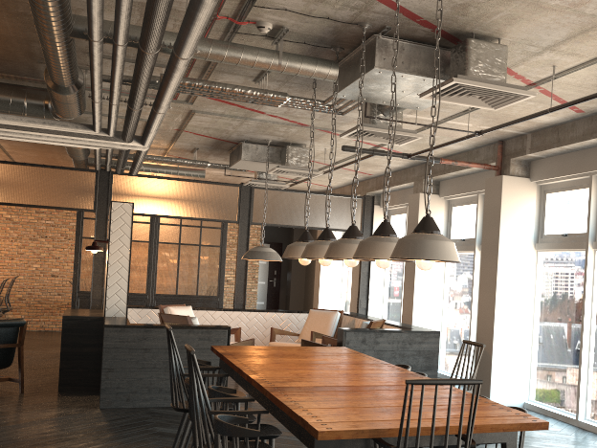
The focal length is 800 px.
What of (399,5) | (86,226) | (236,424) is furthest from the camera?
(86,226)

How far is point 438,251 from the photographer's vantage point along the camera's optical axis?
3842 millimetres

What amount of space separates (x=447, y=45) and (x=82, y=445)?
13.7 feet

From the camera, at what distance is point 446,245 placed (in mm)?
3877

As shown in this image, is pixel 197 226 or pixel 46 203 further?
pixel 197 226

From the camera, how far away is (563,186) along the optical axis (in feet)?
27.9

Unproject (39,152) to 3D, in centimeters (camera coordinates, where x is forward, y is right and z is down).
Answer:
(1445, -396, -110)

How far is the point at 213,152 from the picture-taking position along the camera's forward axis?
12.5 meters

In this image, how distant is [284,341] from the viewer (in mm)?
12381

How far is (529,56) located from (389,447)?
10.8ft

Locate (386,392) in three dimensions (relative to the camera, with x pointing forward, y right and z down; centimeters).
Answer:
(464, 50, 98)

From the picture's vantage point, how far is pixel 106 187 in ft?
41.7

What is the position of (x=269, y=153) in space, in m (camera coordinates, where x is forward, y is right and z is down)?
(11.18, -0.34, -0.93)

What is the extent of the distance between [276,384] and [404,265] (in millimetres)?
8535

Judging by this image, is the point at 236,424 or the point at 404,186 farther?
the point at 404,186

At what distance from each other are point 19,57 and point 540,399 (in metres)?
6.03

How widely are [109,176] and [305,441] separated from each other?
30.8ft

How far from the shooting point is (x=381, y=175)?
44.4 ft

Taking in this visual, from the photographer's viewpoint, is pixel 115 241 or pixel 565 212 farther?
pixel 115 241

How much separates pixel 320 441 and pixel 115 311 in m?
6.33

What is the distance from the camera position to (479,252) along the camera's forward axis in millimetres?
10492

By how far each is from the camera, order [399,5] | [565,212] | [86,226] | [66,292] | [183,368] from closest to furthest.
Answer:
[399,5] → [183,368] → [565,212] → [86,226] → [66,292]

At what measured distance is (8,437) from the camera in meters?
7.11
